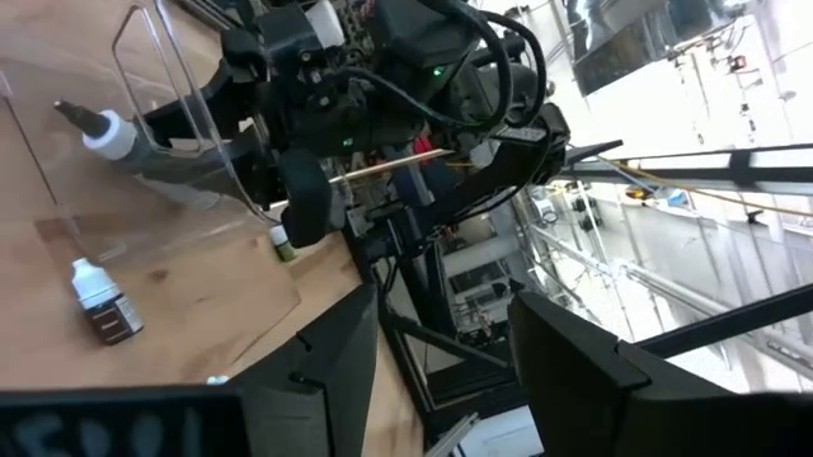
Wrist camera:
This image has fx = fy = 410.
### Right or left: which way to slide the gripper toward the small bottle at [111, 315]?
Left

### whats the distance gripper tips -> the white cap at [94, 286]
About 198 millimeters

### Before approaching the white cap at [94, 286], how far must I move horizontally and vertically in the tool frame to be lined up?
Left 172 millimeters, down 41 millimeters

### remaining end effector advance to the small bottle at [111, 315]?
About 88 millimeters

